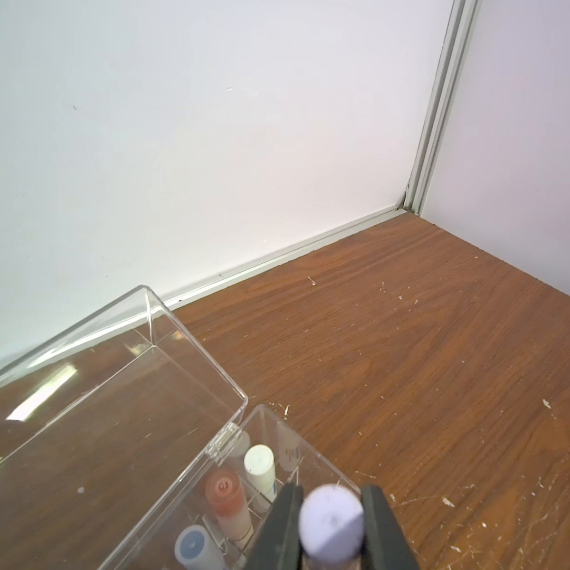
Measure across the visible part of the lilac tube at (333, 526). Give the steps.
True size: about 1.6 cm
Edges: (298, 526), (364, 526)
Size in the image = 364 - 298 = 66 px
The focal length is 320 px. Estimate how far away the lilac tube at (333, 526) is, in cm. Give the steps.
Distance from the camera = focal length * true size / size in the image = 320 * 1.6 / 66 = 7.8 cm
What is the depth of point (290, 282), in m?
0.448
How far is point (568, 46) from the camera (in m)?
0.413
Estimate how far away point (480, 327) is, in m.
0.419
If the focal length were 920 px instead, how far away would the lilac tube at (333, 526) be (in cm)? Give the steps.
Distance from the camera = focal length * true size / size in the image = 920 * 1.6 / 66 = 22.3 cm
